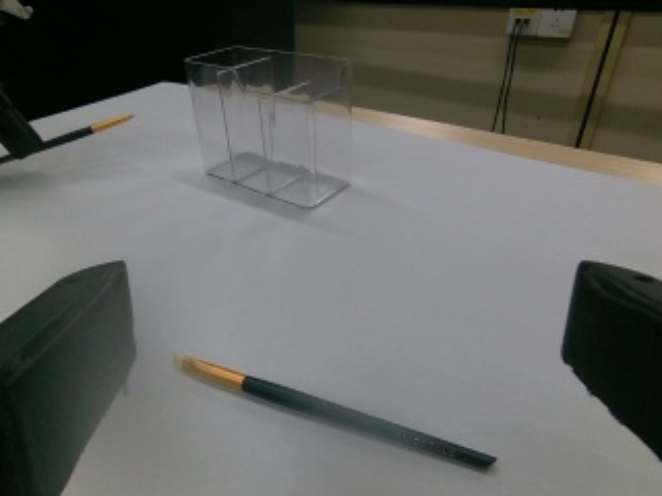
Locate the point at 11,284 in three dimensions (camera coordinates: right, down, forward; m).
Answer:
(-0.208, 0.024, 0.279)

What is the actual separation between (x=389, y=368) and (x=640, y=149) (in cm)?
143.7

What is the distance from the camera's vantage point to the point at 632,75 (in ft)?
4.11

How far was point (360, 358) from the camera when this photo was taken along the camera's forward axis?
0.22 m

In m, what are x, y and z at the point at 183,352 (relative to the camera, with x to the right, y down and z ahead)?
(-0.077, 0.054, 0.229)

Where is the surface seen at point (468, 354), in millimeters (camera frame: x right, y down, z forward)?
(67, 53, 225)

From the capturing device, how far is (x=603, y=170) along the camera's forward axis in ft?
1.39

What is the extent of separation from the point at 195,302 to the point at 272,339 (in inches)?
2.26

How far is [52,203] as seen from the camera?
36.7 centimetres

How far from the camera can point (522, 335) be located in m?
0.23

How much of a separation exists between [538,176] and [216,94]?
27.1cm

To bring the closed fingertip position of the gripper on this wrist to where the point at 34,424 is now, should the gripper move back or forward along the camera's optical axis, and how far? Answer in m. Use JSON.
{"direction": "back", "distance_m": 0.055}

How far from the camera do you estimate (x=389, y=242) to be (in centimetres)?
30.8

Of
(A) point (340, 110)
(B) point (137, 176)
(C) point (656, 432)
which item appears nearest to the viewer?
(C) point (656, 432)

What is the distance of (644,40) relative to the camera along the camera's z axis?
3.952ft

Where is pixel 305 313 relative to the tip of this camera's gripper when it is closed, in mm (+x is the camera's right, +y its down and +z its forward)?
(-17, 30, 139)

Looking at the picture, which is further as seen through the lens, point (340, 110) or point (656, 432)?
point (340, 110)

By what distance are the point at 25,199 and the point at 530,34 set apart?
138.4 cm

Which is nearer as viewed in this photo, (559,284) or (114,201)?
(559,284)

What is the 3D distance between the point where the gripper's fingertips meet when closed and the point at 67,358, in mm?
65

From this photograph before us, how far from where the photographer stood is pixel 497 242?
0.30m

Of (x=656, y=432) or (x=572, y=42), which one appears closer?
(x=656, y=432)

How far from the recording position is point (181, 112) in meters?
0.56

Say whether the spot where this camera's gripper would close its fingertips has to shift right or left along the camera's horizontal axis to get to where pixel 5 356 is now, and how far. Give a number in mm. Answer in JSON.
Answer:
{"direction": "left", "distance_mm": 44}

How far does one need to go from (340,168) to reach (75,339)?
1.006 feet

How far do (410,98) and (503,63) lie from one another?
340 mm

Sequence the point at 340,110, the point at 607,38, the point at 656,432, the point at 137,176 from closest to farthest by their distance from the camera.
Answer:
the point at 656,432
the point at 340,110
the point at 137,176
the point at 607,38
